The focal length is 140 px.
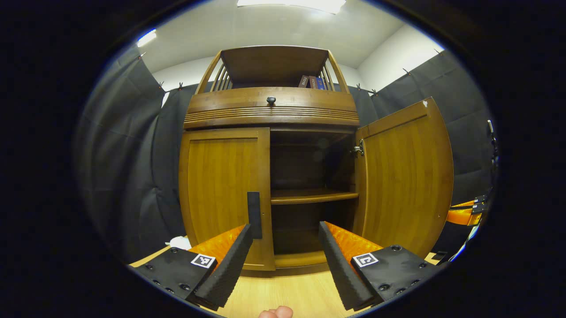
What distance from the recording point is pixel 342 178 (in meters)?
0.524

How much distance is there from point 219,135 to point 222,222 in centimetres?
29.1

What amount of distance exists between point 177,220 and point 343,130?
4.015 ft

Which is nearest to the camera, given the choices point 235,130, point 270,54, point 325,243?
point 325,243

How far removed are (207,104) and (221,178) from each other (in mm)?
281

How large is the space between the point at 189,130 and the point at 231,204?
29.6cm

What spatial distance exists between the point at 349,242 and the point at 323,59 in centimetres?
91.7

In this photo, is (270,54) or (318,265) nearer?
(318,265)

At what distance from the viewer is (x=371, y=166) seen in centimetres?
34.0

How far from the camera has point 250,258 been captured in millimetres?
346

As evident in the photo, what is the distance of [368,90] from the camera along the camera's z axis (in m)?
1.140

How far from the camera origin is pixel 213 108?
38.4 centimetres

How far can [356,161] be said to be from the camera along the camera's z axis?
1.363 ft

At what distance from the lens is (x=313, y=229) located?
0.707 meters

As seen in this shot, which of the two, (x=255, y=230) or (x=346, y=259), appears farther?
(x=255, y=230)

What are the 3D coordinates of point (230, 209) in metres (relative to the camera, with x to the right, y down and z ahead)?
(-0.150, 0.155, 0.362)

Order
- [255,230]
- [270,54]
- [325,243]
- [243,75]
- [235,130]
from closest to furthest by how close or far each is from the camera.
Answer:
[325,243], [255,230], [235,130], [270,54], [243,75]

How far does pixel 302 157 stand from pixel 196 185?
0.514 m

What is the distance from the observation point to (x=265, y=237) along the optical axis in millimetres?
359

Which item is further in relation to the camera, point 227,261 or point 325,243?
point 325,243

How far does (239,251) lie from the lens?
0.316ft

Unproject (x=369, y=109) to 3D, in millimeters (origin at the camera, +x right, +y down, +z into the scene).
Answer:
(843, -576, 1113)

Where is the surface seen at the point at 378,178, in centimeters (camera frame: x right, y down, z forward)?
(25.1, 5.1, 30.9)
